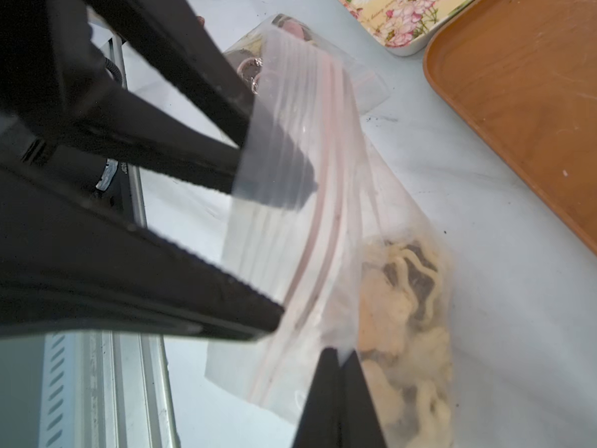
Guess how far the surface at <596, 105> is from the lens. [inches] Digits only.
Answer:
6.4
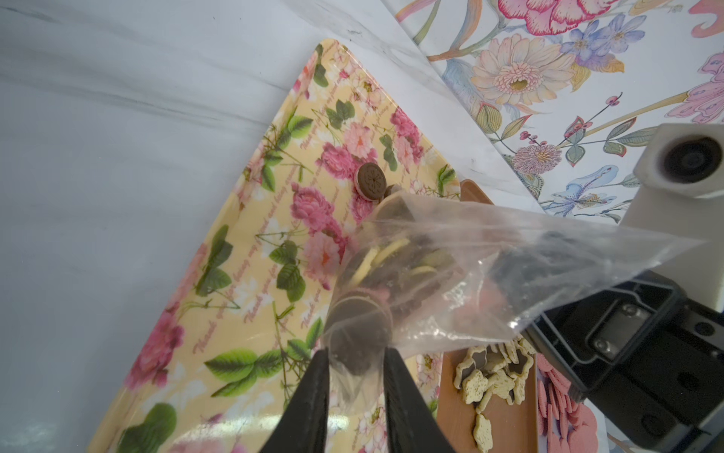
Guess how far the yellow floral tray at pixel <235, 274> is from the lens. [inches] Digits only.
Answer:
5.7
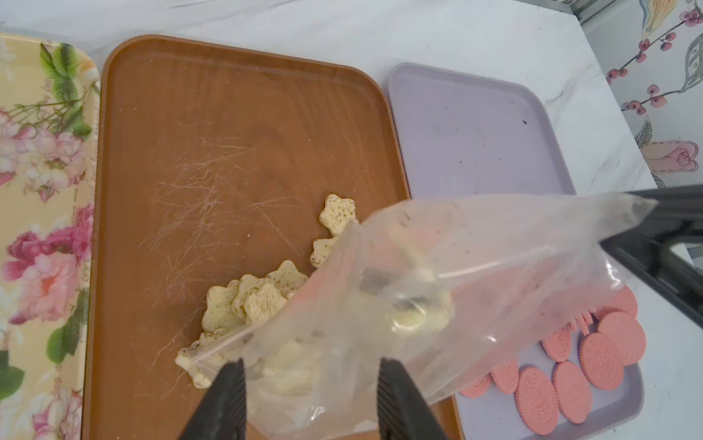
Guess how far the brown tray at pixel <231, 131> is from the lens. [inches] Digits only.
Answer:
10.7
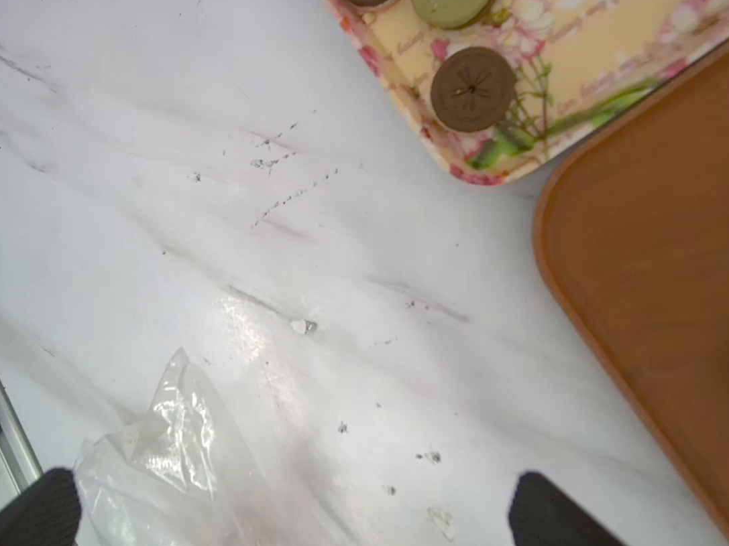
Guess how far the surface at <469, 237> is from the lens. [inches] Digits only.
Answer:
7.5
